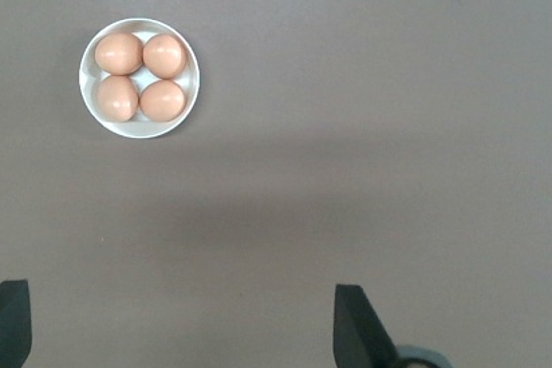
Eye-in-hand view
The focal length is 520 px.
Looking down the gripper's axis, how far ahead of the tips is the orange-brown egg at (115, 93)? A rough figure will do.
36 cm.

The orange-brown egg at (115, 93), left or right of the fingertips, and how much? A rough figure will do.
9 cm left.

Work out whether, in its camera frame, the gripper shifts up or down to point straight at the orange-brown egg at (115, 93).
Up.

